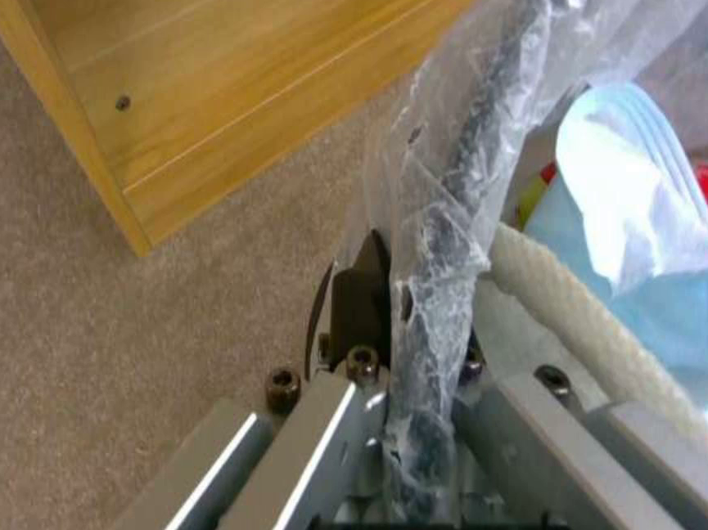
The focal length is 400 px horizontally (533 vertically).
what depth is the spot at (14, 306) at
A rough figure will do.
The spot at (14, 306) appears at a camera distance of 0.38 meters.
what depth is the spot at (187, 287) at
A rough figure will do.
The spot at (187, 287) appears at a camera distance of 0.41 meters.
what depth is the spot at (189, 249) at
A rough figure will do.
The spot at (189, 249) appears at a camera distance of 0.42 meters.
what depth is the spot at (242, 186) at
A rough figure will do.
The spot at (242, 186) appears at a camera distance of 0.45 meters.
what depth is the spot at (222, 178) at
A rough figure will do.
The spot at (222, 178) appears at a camera distance of 0.42 meters.
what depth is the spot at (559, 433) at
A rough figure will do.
The spot at (559, 433) appears at a camera distance of 0.08 meters.
